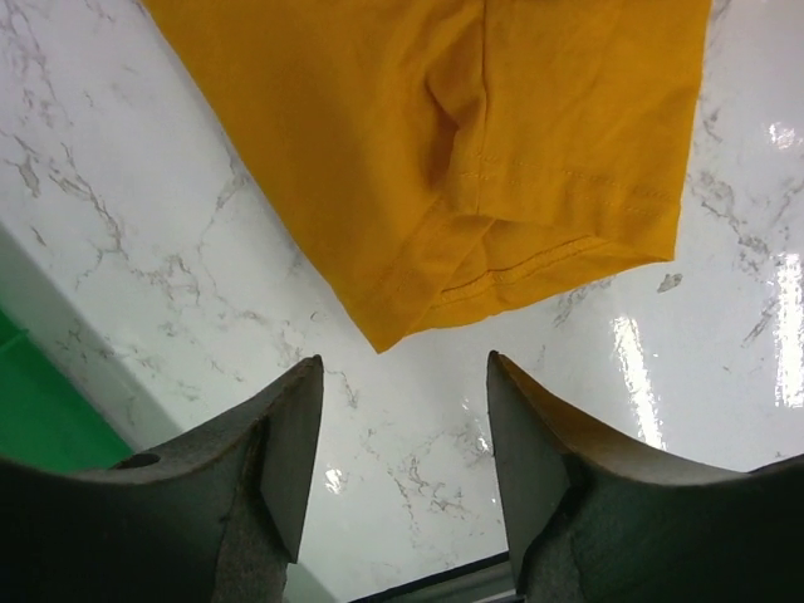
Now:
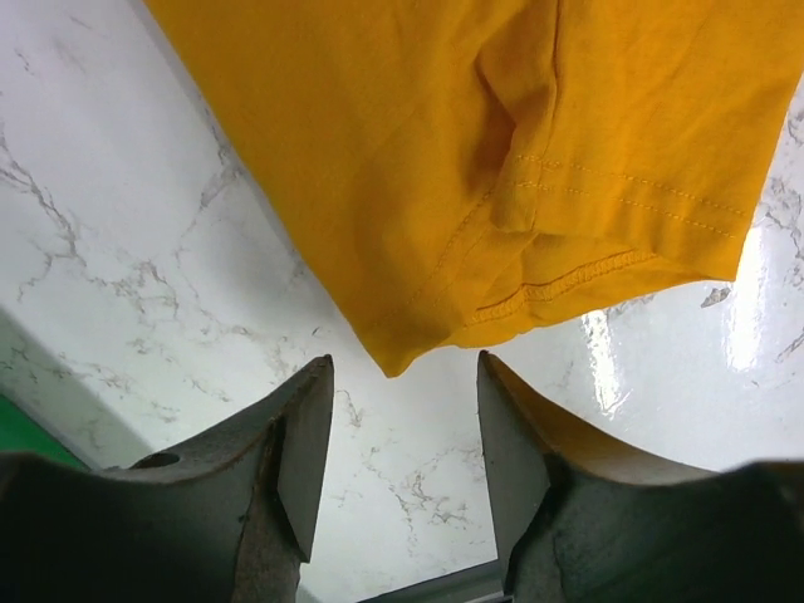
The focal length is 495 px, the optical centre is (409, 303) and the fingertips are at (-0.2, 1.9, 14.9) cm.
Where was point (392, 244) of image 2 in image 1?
[368, 231]
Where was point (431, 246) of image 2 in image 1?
[401, 233]
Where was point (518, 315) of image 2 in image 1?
[485, 298]
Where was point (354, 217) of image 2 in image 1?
[337, 210]
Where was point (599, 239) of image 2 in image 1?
[548, 226]
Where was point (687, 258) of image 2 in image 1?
[627, 239]
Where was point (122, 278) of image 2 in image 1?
[156, 269]
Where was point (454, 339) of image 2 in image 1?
[429, 319]
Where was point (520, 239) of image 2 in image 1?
[478, 227]
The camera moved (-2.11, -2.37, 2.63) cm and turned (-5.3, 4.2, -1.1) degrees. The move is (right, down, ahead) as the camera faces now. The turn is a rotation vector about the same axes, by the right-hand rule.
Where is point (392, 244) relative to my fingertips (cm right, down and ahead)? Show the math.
Match in image 1: (368, 231)
Lens distortion: small
Corrected for the turn = (368, 231) rotated by (5.3, -4.2, 1.1) degrees = (332, 181)
Disparity in y = 181 − 244 = -63 px
Pixels from centre = 181 − 303 = -122 px
Depth = (focal length × move down − pixels from centre × move ahead) ÷ disparity = (495 × (-2.37) − (-122) × 2.63) ÷ (-63) = (-1173.15 − (-320.86)) ÷ (-63) = -852.29 ÷ (-63) = 13.5 cm
Right of the camera = (x − centre x) × depth ÷ focal length = (392 − 409) × 13.5 ÷ 495 = -0.5 cm
Down from the camera = (y − centre y) × depth ÷ focal length = (244 − 303) × 13.5 ÷ 495 = -1.6 cm
Offset = (right, down, depth) − fingertips = (-0.5, -1.6, 13.5) − (-0.2, 1.9, 14.9) = (-0.3, -3.5, -1.4) cm
Between the fingers? no
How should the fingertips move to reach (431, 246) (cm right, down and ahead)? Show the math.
Match in image 1: (401, 233)
Lens distortion: small
Corrected for the turn = (401, 233) rotated by (5.3, -4.2, 1.1) degrees = (366, 185)
Disparity in x = 366 − 431 = -65 px
Pixels from centre = 366 − 409 = -43 px
Depth = (focal length × move right − pixels from centre × move ahead) ÷ disparity = (495 × (-2.11) − (-43) × 2.63) ÷ (-65) = (-1044.45 − (-113.09)) ÷ (-65) = -931.36 ÷ (-65) = 14.3 cm
Right of the camera = (x − centre x) × depth ÷ focal length = (431 − 409) × 14.3 ÷ 495 = 0.6 cm
Down from the camera = (y − centre y) × depth ÷ focal length = (246 − 303) × 14.3 ÷ 495 = -1.6 cm
Offset = (right, down, depth) − fingertips = (0.6, -1.6, 14.3) − (-0.2, 1.9, 14.9) = (0.8, -3.5, -0.6) cm
Between the fingers? no
